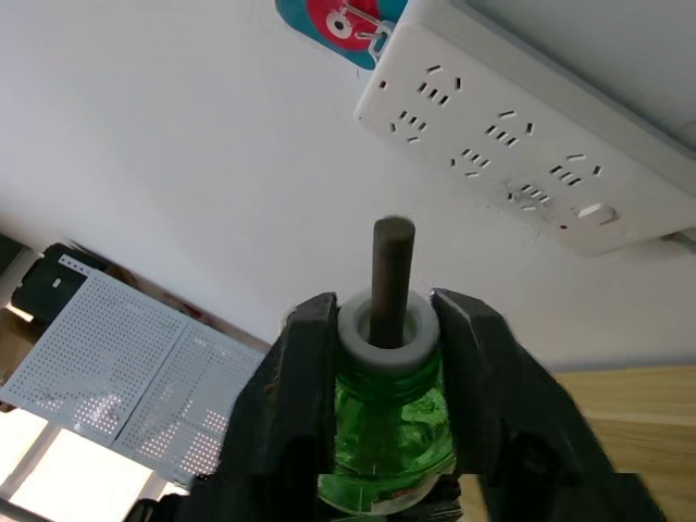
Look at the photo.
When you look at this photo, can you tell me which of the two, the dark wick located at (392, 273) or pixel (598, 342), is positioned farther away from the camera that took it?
Pixel (598, 342) is the more distant one.
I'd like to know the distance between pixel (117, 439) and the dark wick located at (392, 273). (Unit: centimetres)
I'd say 148.6 centimetres.
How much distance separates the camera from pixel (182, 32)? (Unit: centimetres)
31.0 centimetres from the camera.
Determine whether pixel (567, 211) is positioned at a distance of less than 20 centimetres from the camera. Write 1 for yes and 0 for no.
0
